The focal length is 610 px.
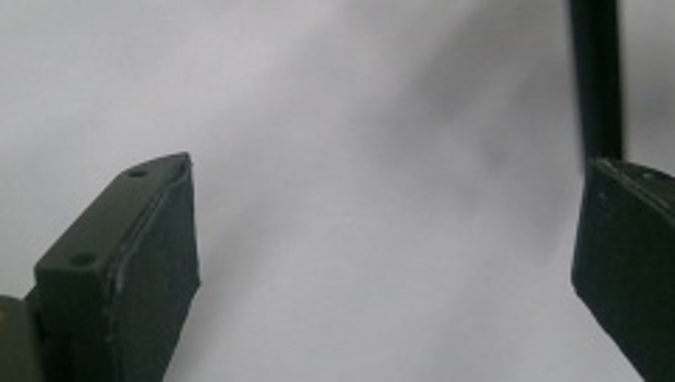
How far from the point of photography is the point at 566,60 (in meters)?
0.245

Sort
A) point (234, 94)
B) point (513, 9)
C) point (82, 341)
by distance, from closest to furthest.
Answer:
point (82, 341) < point (234, 94) < point (513, 9)

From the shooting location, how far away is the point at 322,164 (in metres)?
0.172

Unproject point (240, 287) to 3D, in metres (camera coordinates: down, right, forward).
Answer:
(0.023, -0.023, 0.147)

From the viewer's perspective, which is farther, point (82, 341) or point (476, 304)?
point (476, 304)

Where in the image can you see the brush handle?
(592, 51)

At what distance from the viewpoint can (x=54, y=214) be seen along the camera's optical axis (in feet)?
0.442

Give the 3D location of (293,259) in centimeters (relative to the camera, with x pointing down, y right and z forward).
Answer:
(1.8, -1.1, 15.7)

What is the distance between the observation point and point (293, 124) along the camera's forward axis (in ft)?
0.570

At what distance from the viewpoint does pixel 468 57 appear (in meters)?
0.219

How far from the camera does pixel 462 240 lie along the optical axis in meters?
0.184

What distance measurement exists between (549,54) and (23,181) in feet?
0.637

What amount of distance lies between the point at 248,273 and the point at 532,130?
122 mm

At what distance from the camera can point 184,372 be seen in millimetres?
134

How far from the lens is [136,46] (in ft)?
0.529

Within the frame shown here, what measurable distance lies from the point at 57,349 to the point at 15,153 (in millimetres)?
83

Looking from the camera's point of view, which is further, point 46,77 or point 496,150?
point 496,150

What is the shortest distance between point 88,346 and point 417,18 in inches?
6.91
